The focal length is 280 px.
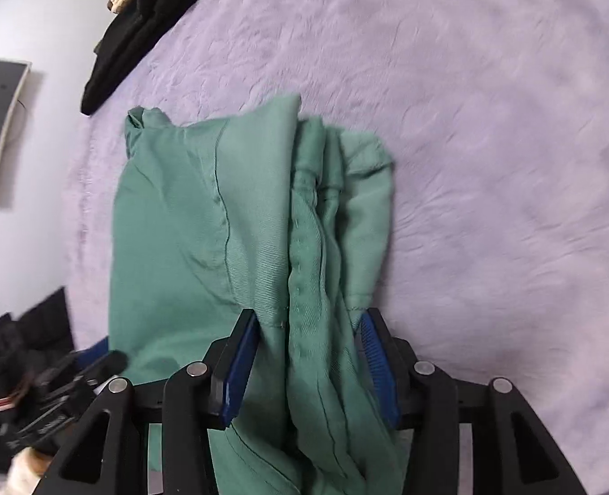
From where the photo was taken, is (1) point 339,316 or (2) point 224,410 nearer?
(2) point 224,410

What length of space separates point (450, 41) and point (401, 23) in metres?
0.031

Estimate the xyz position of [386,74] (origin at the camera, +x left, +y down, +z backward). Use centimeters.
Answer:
(-4.2, -9.0, -11.9)

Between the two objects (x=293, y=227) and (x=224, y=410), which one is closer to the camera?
(x=224, y=410)

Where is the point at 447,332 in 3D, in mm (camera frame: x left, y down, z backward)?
(-68, 41, -116)

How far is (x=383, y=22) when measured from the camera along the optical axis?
11.4 cm

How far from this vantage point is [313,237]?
0.112 m

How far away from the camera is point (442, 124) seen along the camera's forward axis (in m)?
0.108

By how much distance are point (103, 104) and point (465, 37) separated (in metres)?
0.577

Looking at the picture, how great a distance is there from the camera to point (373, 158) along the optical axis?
0.397 ft

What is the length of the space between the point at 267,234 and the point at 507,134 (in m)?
0.116

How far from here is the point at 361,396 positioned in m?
0.107

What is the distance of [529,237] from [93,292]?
18.49 inches

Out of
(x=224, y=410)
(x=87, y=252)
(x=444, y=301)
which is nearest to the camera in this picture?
(x=224, y=410)

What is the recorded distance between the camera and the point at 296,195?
115 mm

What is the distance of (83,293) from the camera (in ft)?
1.111

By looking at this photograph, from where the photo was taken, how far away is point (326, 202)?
122mm

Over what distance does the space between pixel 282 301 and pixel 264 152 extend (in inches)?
2.60

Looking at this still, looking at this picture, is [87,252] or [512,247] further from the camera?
[87,252]

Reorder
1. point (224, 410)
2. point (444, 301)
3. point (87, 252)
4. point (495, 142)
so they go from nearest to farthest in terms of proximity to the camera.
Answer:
point (224, 410) → point (495, 142) → point (444, 301) → point (87, 252)

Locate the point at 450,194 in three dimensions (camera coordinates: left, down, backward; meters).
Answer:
(-0.064, -0.023, -0.108)

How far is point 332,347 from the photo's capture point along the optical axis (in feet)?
0.371

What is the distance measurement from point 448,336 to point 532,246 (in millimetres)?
59
